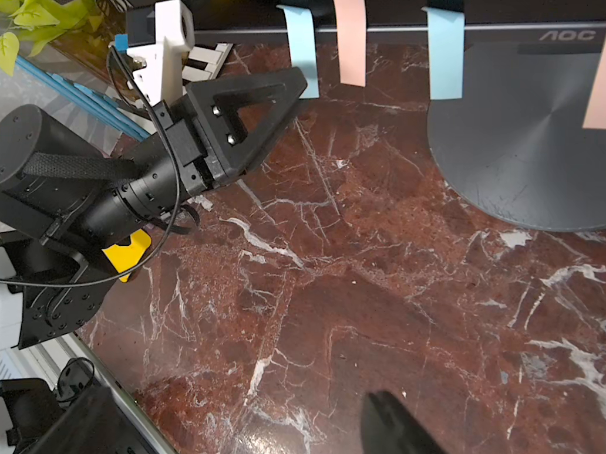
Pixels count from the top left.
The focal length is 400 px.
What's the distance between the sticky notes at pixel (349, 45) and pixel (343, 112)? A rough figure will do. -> 0.20 meters.
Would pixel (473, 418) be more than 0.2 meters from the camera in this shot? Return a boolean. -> True
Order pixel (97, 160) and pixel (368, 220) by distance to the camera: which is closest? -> Pixel (97, 160).
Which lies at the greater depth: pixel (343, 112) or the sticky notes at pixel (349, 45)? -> Pixel (343, 112).
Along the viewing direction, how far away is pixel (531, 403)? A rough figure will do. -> 0.35 meters.
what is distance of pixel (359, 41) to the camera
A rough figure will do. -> 0.27 meters.
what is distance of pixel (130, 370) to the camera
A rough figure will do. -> 0.49 meters.
